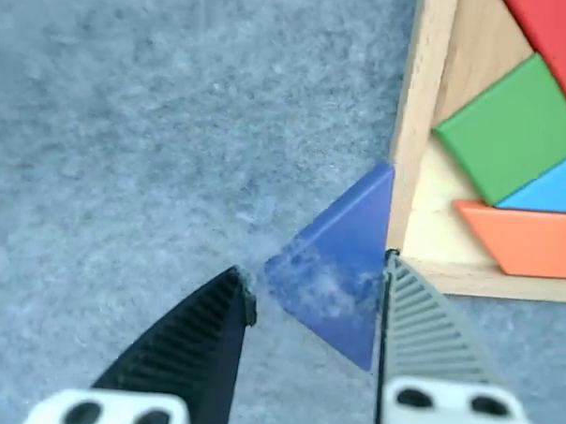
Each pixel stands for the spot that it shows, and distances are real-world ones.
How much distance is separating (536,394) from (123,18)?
0.732ft

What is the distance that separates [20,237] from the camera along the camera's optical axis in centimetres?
16.2

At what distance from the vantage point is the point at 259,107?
14.0cm

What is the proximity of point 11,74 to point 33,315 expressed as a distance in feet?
0.33

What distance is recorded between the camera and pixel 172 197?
0.504 feet

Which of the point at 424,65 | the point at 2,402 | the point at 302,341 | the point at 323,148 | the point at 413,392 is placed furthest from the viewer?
the point at 2,402

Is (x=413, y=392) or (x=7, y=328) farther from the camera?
(x=7, y=328)

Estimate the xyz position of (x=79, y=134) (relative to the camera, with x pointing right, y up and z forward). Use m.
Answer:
(-0.069, 0.027, 0.145)

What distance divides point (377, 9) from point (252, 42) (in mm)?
39

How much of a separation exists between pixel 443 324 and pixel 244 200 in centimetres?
8.2

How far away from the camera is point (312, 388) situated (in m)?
0.19

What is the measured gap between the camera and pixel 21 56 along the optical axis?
13.5 cm

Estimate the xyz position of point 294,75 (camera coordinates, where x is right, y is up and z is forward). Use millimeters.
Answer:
(4, 44, 135)

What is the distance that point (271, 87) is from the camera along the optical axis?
0.14 metres

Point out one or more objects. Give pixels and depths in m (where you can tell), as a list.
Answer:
- dark blue triangle (339, 266)
- square wooden tray (423, 96): 0.128 m

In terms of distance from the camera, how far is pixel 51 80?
0.14 m

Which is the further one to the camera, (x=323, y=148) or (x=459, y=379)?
(x=323, y=148)

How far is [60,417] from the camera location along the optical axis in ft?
0.23
